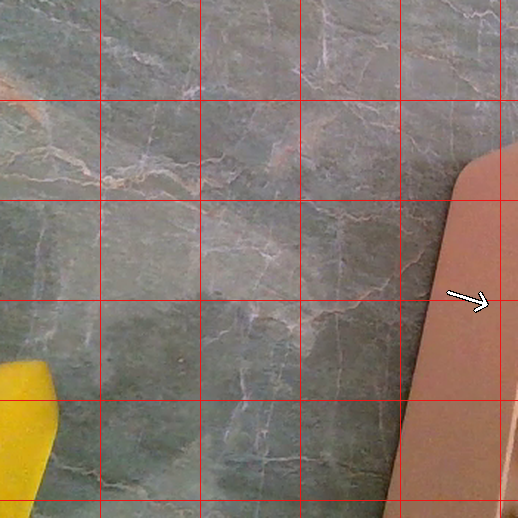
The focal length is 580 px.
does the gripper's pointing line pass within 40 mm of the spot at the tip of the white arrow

No

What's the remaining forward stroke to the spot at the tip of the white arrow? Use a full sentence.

The gripper's remaining advance to be level with the spot at the tip of the white arrow is 49 mm.

